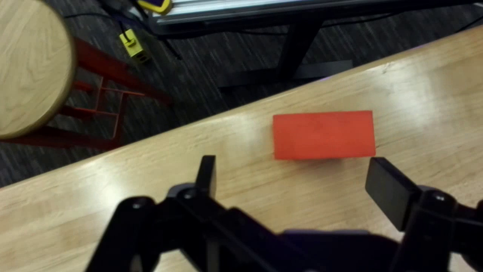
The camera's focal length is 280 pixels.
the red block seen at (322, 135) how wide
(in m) 0.037 metres
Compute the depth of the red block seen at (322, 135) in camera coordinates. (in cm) 22.4 centimetres.
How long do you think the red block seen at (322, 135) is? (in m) Roughly 0.080 metres at its longest.
